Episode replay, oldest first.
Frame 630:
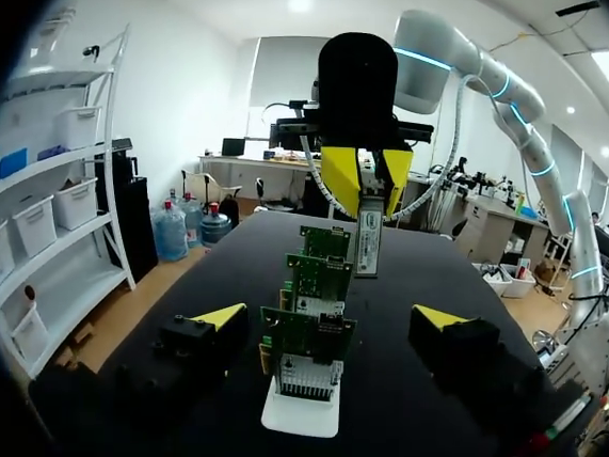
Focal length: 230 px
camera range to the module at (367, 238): 0.15m
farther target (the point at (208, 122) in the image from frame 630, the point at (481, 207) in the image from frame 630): the point at (208, 122) in the image from frame 630
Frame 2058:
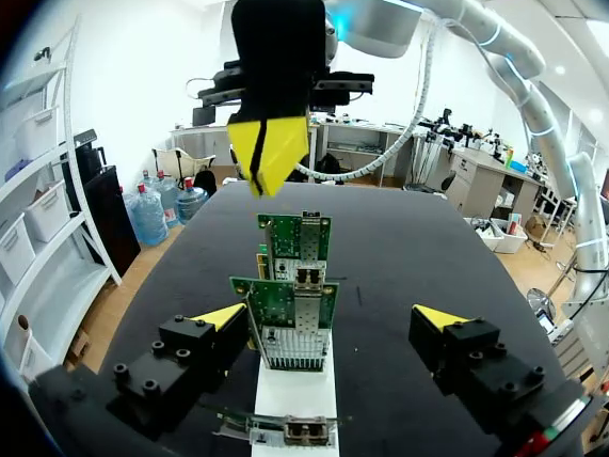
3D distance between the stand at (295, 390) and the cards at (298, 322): 0.11m
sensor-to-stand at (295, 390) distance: 0.19m
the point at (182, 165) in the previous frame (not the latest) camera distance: 2.26m
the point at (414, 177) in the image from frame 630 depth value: 2.35m
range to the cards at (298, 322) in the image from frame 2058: 0.14m
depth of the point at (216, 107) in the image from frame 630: 2.56m
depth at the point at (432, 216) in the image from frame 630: 2.39m
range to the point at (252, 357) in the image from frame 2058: 0.22m
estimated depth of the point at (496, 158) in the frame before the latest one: 2.15m
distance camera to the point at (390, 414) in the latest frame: 0.16m
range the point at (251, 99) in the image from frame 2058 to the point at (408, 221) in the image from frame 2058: 0.45m
